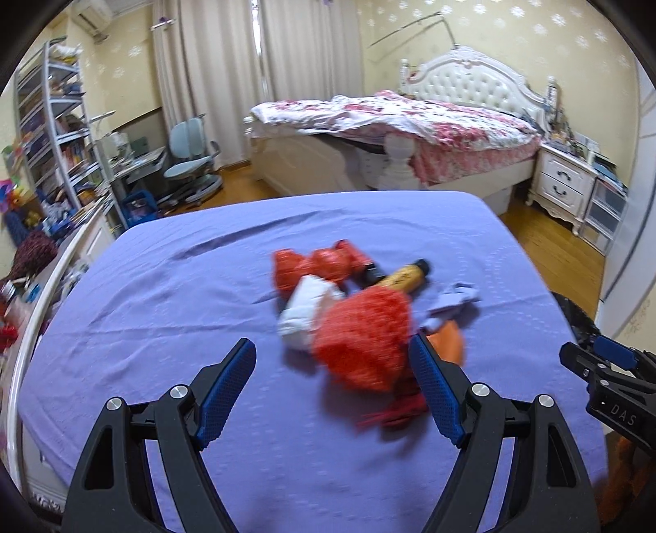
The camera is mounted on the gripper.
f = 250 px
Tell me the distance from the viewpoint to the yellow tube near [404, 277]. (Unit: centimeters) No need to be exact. 23
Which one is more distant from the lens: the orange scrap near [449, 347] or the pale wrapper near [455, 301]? pale wrapper
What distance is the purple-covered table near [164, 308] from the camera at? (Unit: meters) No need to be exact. 0.25
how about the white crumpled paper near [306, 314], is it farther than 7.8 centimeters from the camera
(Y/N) Y
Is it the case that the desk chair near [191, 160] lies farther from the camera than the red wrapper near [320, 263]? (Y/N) Y
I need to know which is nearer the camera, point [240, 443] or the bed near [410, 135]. point [240, 443]
